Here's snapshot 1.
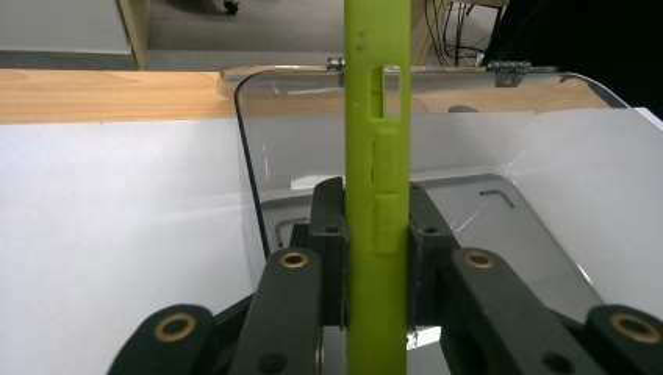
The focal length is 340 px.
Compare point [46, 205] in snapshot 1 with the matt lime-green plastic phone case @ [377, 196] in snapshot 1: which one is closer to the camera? The matt lime-green plastic phone case @ [377, 196] in snapshot 1.
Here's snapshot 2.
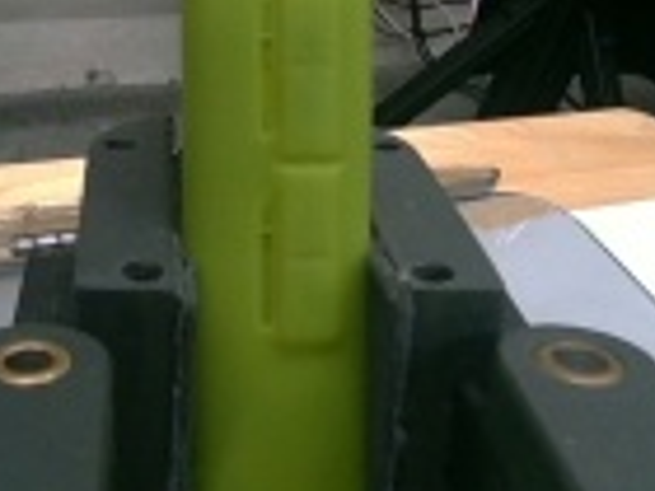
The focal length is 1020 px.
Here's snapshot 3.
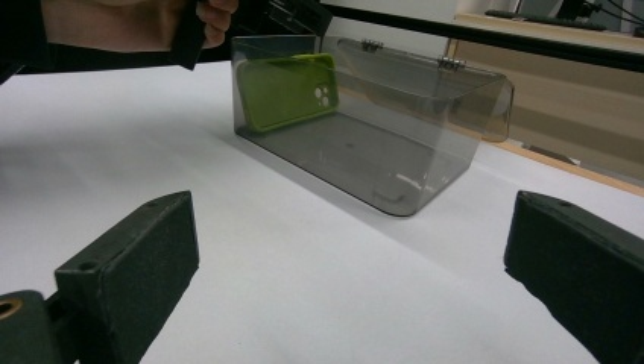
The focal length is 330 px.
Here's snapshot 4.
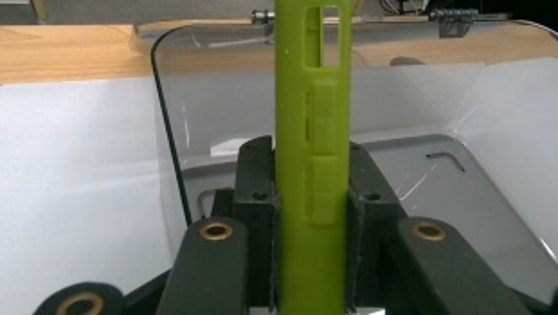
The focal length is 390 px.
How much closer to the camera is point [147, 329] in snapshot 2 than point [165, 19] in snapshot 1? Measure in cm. 145 cm.
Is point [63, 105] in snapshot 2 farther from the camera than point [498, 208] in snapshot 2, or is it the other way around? Point [63, 105] in snapshot 2.
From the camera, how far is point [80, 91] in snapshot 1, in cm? 29 cm.
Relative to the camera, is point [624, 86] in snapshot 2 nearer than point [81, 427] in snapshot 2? No.
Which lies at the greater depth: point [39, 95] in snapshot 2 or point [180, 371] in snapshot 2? Point [39, 95] in snapshot 2.
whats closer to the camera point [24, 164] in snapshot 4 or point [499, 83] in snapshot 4 Point [24, 164] in snapshot 4.
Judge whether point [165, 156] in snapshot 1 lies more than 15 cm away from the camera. Yes.
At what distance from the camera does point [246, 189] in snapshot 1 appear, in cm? 23 cm.
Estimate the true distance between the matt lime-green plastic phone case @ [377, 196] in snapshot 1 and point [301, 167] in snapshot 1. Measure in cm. 17 cm.
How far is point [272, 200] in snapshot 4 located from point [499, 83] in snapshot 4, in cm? 36 cm.
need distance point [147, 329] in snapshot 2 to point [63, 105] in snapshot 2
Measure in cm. 151 cm.
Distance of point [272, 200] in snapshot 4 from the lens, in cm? 8 cm.
